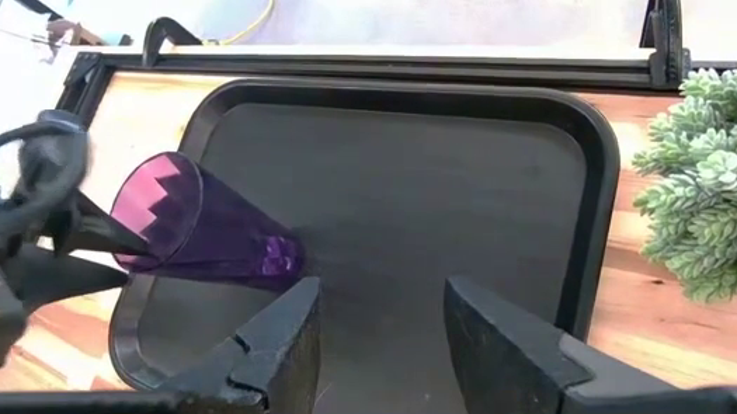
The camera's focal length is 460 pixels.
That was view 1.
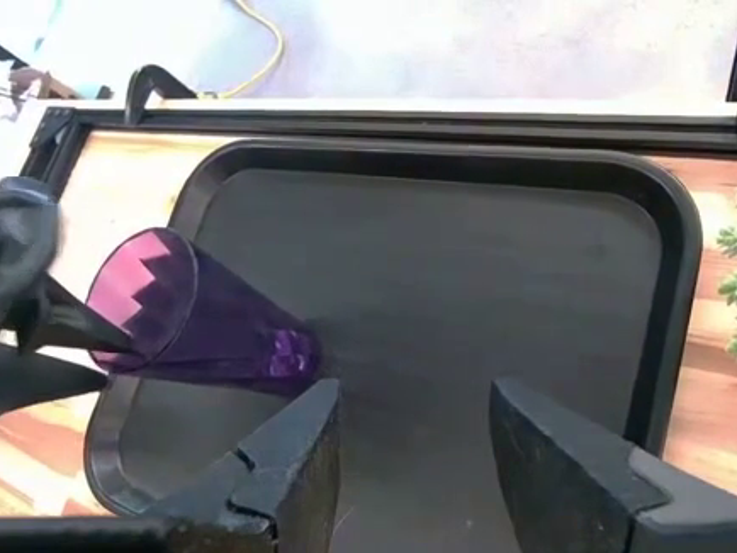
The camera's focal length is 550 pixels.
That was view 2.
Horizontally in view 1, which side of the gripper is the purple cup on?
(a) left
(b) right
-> a
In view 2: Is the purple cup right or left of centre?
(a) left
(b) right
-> a
